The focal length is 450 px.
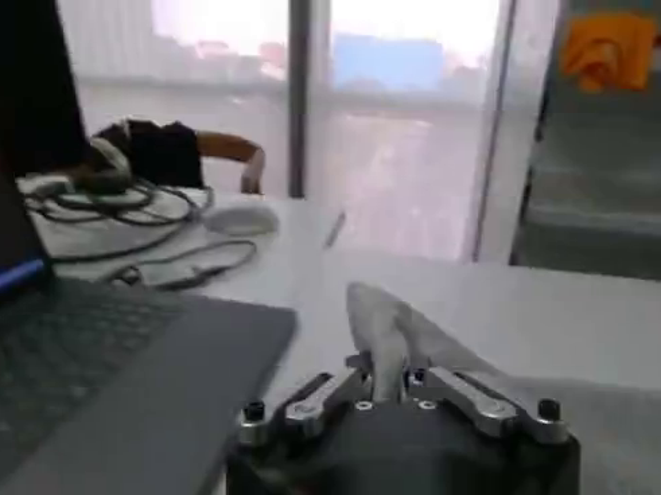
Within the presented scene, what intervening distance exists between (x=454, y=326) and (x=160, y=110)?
1732mm

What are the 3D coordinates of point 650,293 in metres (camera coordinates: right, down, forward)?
(0.382, 0.055, 0.500)

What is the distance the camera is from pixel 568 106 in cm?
128.5

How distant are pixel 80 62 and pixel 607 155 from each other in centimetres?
197.1

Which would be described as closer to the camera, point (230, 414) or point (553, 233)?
point (230, 414)

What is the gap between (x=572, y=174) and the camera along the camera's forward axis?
1347 millimetres

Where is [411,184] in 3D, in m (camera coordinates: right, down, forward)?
(0.311, -0.239, 1.685)

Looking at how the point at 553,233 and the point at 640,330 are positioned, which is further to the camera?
the point at 553,233

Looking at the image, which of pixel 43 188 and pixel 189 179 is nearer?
pixel 43 188

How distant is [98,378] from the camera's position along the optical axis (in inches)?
12.68

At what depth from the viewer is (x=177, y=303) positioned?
16.60 inches

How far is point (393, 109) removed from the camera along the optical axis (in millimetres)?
1609

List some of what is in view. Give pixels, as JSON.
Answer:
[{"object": "grey fabric", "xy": [393, 336]}]

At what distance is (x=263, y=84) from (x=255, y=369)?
61.05 inches

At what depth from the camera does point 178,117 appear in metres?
1.824

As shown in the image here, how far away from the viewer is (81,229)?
2.030 ft

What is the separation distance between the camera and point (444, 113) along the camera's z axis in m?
1.567

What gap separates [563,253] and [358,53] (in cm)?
98.7
